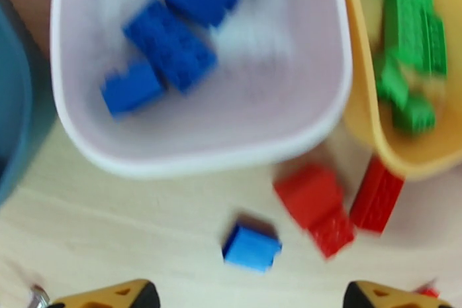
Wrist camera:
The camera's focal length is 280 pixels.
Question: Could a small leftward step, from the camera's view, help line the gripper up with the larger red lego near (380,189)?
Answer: no

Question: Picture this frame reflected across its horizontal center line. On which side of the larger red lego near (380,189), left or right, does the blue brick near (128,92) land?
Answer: left

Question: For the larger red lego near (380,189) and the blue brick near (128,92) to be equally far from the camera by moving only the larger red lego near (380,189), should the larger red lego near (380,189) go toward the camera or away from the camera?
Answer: toward the camera

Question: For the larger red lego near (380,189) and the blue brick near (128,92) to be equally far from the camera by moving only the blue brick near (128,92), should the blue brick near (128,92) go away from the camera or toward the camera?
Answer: away from the camera

